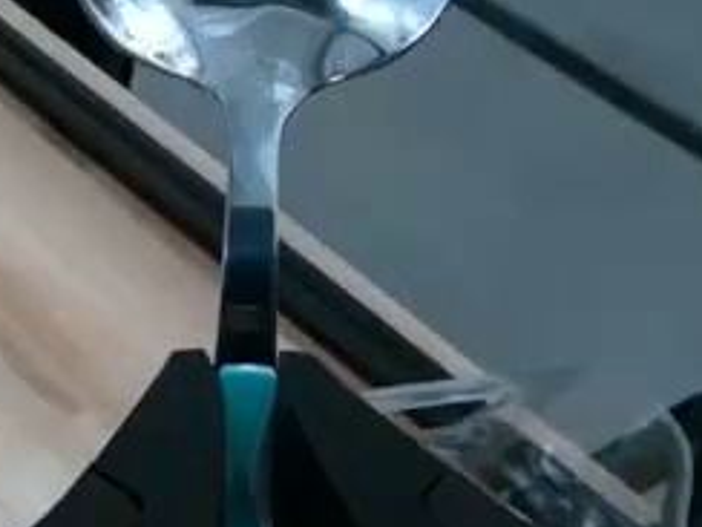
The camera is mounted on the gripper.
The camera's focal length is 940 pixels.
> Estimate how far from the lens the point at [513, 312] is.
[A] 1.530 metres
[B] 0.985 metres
[A]
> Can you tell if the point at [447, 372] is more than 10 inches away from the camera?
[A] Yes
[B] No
[A]
